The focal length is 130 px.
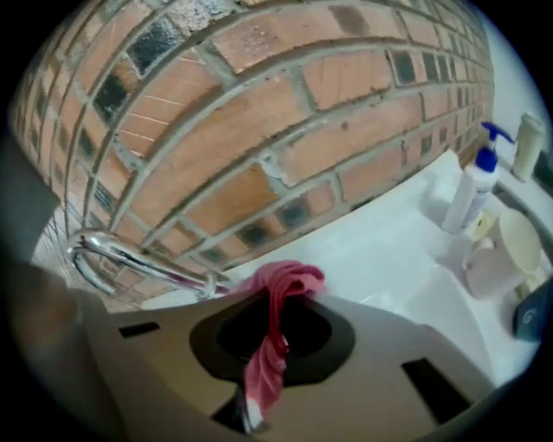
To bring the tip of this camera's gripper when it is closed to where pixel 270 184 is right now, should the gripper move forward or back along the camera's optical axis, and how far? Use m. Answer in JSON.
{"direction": "forward", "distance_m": 0.036}

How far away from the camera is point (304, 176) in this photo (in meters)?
0.144

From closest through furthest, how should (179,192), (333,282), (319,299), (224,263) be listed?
(319,299), (179,192), (333,282), (224,263)

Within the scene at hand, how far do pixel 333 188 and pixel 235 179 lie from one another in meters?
0.123

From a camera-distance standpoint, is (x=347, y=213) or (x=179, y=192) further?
(x=347, y=213)

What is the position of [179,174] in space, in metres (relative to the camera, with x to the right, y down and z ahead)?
(-0.101, -0.046, 0.115)

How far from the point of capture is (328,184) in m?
0.155

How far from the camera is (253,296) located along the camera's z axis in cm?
8.3

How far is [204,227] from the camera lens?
0.537 ft

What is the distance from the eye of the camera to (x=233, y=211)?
0.512 ft

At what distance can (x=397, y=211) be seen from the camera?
170 mm

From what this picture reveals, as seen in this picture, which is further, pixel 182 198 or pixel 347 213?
pixel 347 213

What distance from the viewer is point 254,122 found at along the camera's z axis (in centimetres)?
10.1

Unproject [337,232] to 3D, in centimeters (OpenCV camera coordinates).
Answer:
(9.8, 2.2, 19.4)

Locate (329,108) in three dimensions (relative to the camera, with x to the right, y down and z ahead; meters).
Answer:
(0.053, -0.109, 0.099)

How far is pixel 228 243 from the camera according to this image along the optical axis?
0.191m

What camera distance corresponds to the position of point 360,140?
0.405ft

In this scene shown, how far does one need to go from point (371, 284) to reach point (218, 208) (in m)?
0.235

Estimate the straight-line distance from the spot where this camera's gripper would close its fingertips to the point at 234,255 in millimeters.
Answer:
122

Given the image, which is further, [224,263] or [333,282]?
[224,263]

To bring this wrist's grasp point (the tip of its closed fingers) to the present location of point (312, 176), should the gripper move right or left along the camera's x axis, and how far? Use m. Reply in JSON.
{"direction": "right", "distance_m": 0.050}

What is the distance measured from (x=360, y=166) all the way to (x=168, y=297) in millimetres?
525

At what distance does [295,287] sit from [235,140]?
0.448ft

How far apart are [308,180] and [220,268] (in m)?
0.218

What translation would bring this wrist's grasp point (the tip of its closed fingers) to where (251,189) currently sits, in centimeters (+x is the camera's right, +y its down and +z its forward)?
(-2.0, -8.6, 3.6)

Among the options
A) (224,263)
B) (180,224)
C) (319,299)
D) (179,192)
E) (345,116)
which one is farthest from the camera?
(224,263)

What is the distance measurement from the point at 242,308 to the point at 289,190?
0.418ft
